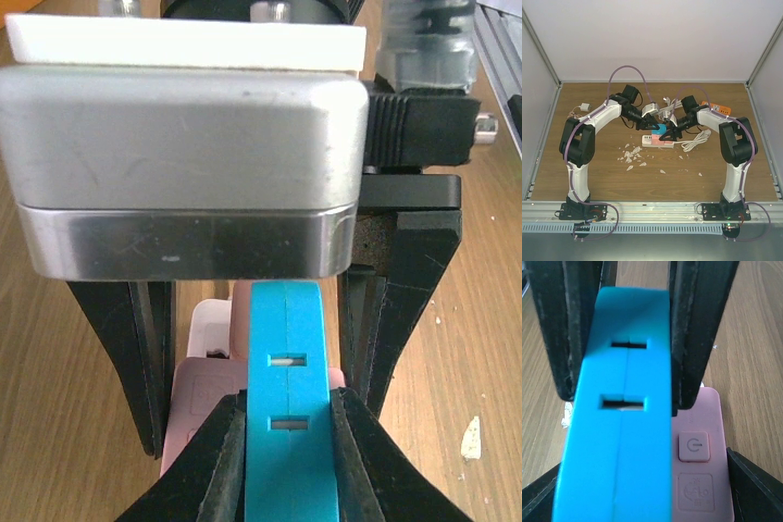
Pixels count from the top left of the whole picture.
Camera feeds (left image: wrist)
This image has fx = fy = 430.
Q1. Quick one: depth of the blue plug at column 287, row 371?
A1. around 0.085 m

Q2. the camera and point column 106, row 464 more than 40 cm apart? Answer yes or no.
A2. no

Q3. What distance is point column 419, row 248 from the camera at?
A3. around 0.109 m

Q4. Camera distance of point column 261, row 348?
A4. around 0.088 m

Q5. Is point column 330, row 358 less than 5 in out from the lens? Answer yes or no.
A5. no

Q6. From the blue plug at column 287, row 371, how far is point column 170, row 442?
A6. around 0.063 m

